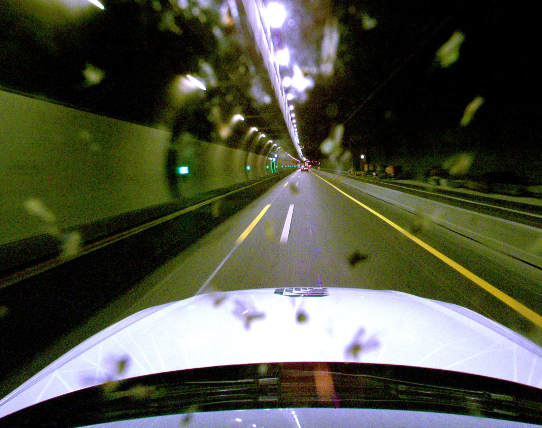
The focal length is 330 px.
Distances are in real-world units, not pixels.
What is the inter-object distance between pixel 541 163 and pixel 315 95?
19.7 m

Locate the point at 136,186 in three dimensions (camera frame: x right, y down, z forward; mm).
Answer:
(-4816, -1026, 12202)

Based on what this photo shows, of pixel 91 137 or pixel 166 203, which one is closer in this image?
pixel 91 137

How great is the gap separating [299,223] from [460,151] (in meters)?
17.8

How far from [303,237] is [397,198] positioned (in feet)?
19.8

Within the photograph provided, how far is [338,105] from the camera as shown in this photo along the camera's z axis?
33908mm

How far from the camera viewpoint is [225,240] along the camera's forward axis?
22.8 ft

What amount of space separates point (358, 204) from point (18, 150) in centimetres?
1027

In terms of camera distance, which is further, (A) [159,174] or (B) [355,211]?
(A) [159,174]

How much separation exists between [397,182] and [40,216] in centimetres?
2483

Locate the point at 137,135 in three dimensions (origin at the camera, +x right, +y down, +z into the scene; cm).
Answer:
(-475, -283, 1190)

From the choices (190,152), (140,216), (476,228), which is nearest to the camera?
(476,228)

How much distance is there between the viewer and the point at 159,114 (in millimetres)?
12626

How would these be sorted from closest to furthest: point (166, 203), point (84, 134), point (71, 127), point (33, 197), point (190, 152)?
point (33, 197), point (71, 127), point (84, 134), point (166, 203), point (190, 152)

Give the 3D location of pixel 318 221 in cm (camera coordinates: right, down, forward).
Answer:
(132, 20, 879)

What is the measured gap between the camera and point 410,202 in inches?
402

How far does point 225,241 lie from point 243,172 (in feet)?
88.8

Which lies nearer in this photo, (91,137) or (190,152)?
(91,137)

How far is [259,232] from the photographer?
7.67 meters

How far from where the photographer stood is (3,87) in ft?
21.2

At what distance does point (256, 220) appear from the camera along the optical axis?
30.8ft

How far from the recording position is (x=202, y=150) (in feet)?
64.0

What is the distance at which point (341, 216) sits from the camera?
9.61 metres
